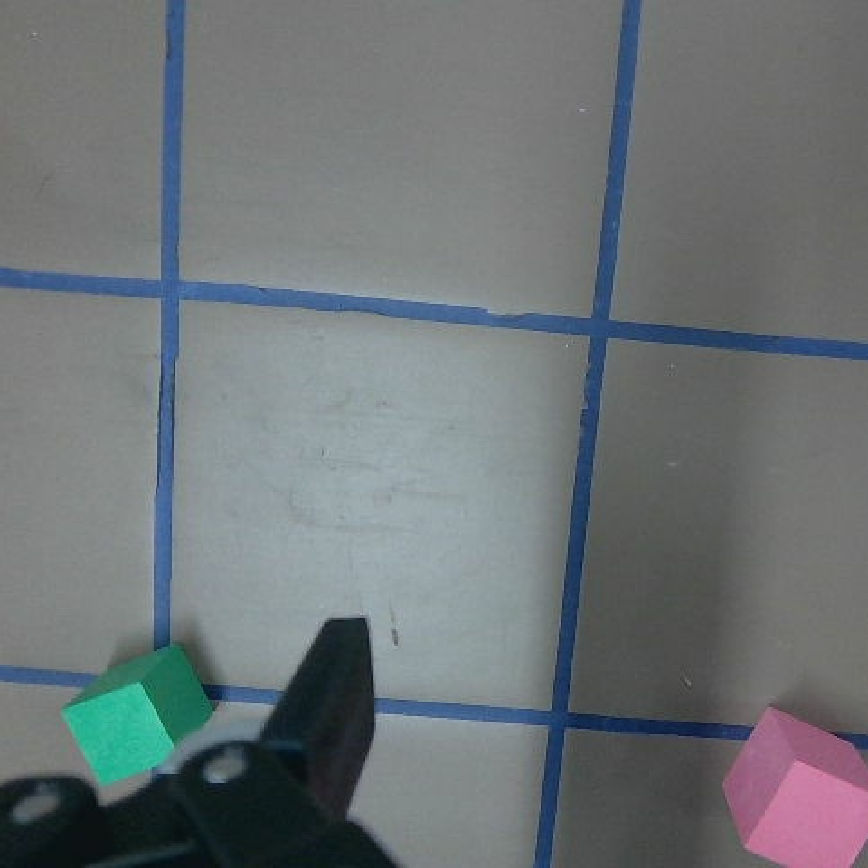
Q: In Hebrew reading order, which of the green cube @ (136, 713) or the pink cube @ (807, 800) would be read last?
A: the green cube
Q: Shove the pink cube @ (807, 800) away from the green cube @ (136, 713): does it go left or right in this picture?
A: right
